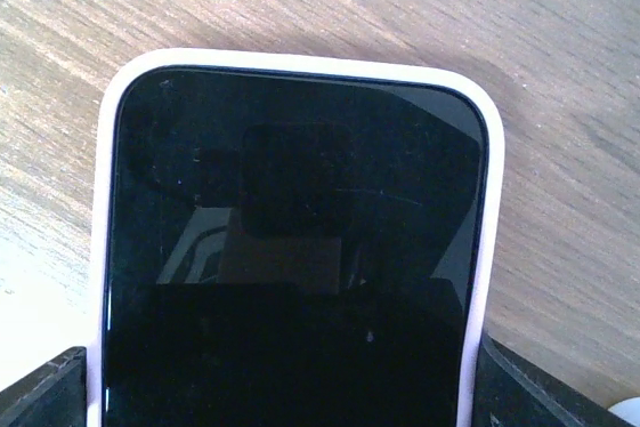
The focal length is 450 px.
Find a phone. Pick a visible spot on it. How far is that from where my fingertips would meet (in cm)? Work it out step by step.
Where the fingertips would meet: pixel (279, 368), depth: about 9.6 cm
Phone: pixel (296, 208), depth: about 8.2 cm
Ahead = object depth - fingertip depth = 8.2 - 9.6 = -1.4 cm
Right of the fingertips: about 0.3 cm
Down from the fingertips: about -3.4 cm
Distance = sqrt(ahead^2 + right^2 + down^2) = sqrt((-1.4)^2 + 0.3^2 + (-3.4)^2) = 3.7 cm
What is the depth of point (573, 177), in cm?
9.3
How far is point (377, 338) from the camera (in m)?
0.085
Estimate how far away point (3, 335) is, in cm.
9.7
